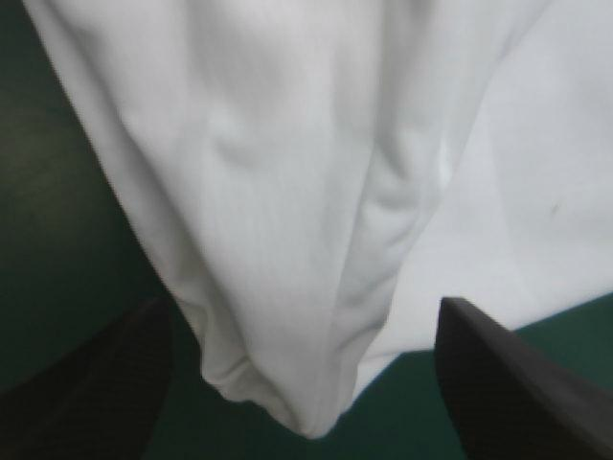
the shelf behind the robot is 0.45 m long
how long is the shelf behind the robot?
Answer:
0.45 m
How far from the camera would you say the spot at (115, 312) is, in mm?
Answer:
159
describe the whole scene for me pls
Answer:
A rumpled white cloth with soft folds lies on a dark greenish surface, coming in from the top of the frame. Two blurry dark gripper fingers show at the bottom left and bottom right, on either side of the cloth's lower end.
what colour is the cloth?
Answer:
white
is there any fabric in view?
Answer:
yes, there is
